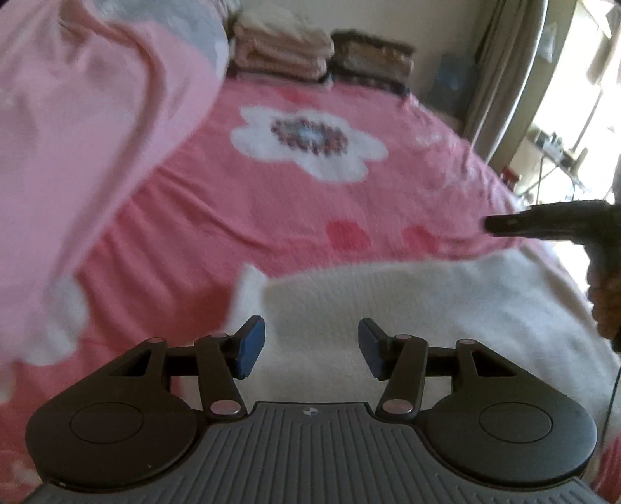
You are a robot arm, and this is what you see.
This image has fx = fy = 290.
**Is the pink flowered bedsheet at (272, 217) out past 15 centimeters from the camera?**
Yes.

**Let me know the depth of the pale pink cloth at (89, 135).**
~18.9 centimeters.

**Tell me how far into the scene the white knitted garment at (407, 310) sits, measured from the camera.**
~21.3 centimeters.

**Say which is more distant from the camera: pixel (417, 47) or pixel (261, 218).**
Pixel (417, 47).

**Work out how far pixel (421, 161) is from the camera's viewpoint.**
~45.9 centimeters.

**Okay, pixel (479, 83) versus pixel (273, 399): which one's closer to the camera?**
Pixel (273, 399).

**Would you say pixel (279, 305) or pixel (448, 121) is farther from the camera?**
Pixel (448, 121).

